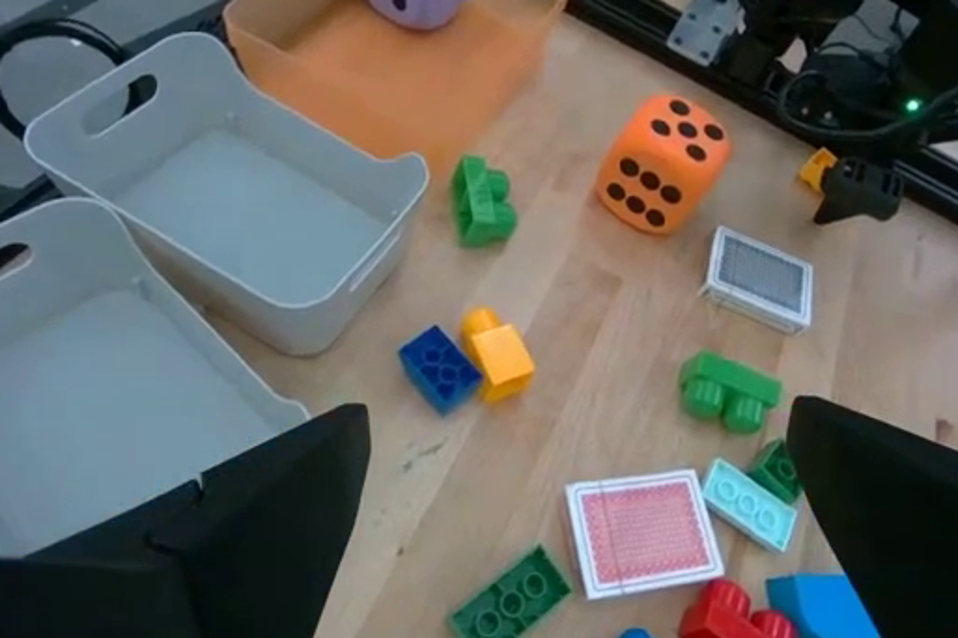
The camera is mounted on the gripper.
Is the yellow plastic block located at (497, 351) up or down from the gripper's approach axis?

down

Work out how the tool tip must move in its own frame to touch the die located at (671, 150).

right 100 mm / up 17 mm / forward 365 mm

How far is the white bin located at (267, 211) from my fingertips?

approximately 382 mm

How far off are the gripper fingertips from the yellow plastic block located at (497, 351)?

approximately 278 mm

